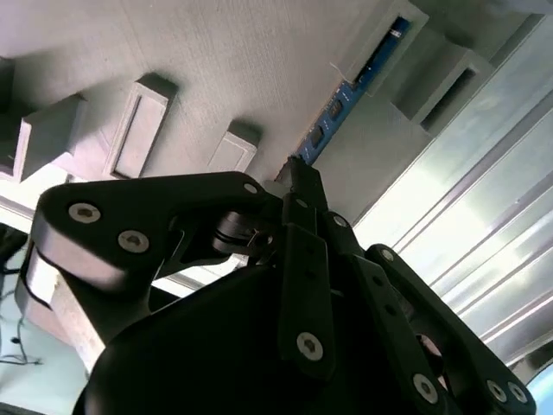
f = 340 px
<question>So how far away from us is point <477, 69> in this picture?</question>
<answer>137 millimeters.</answer>
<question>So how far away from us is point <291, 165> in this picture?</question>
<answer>154 millimeters.</answer>
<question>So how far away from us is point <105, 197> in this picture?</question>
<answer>83 millimeters.</answer>
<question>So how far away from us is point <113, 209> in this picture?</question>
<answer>80 millimeters.</answer>
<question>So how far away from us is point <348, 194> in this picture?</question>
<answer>198 millimeters.</answer>
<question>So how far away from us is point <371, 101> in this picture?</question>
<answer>169 millimeters.</answer>
